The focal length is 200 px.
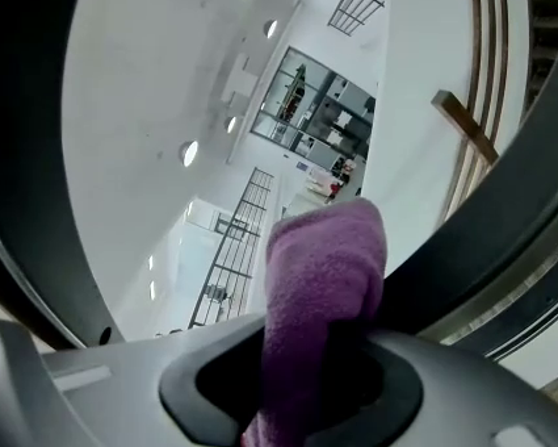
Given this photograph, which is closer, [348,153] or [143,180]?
[143,180]

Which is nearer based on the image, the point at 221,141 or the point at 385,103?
the point at 385,103

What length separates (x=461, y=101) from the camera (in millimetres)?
1009

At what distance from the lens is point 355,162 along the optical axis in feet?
24.280

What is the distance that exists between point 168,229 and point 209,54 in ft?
14.125

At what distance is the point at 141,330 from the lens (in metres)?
5.889

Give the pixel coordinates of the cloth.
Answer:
(321,280)

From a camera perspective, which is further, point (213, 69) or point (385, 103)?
point (213, 69)

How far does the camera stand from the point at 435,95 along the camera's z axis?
104.9 centimetres

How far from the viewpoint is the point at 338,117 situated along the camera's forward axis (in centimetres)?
651.2

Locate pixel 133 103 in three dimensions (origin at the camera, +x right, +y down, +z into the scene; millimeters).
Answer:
(-2645, -2081, 2785)

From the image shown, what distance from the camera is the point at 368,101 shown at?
601.9 cm

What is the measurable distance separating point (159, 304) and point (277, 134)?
8071mm

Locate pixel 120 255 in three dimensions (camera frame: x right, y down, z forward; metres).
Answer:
(-2.712, 0.563, 2.923)

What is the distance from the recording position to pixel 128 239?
3167 mm

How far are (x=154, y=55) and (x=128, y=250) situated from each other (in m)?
3.443

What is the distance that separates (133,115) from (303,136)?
18.637ft

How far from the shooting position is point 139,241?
3.341 meters
